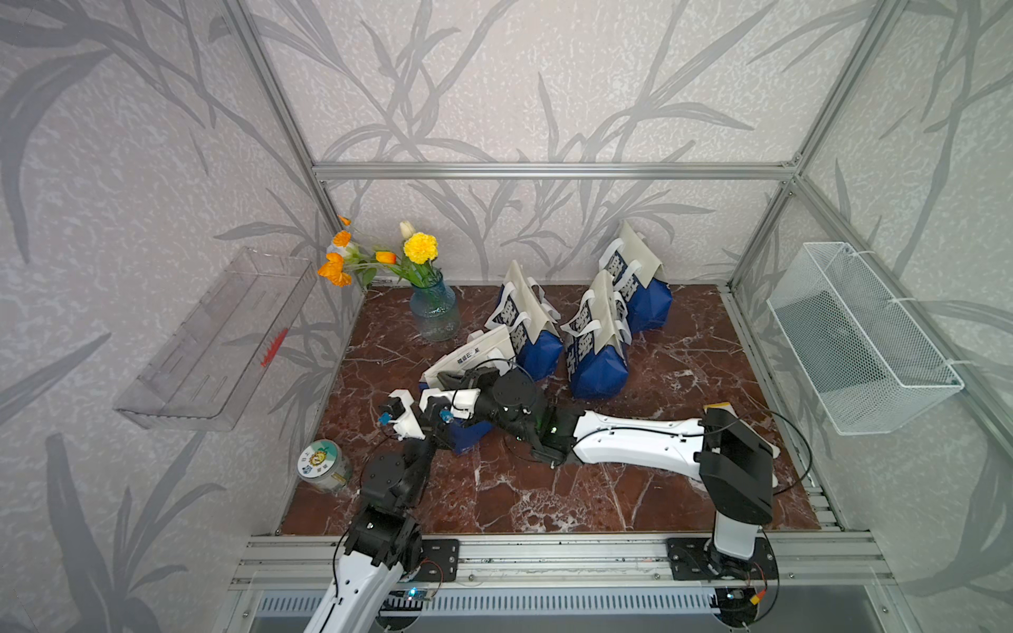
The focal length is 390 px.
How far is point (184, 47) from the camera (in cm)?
63.5
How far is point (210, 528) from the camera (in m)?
0.687
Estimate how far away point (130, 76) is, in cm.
54.9
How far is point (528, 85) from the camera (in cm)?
83.7
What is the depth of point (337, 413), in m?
0.955
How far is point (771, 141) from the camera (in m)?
0.929
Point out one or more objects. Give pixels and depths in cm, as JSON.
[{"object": "artificial flower bouquet", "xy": [344, 257], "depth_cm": 93.2}, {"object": "white wire mesh basket", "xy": [884, 381], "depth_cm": 60.9}, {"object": "blue glass vase", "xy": [435, 313], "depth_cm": 101.0}]
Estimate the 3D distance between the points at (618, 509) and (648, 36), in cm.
96.2
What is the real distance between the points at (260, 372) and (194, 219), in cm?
28.3
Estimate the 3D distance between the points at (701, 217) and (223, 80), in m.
1.124
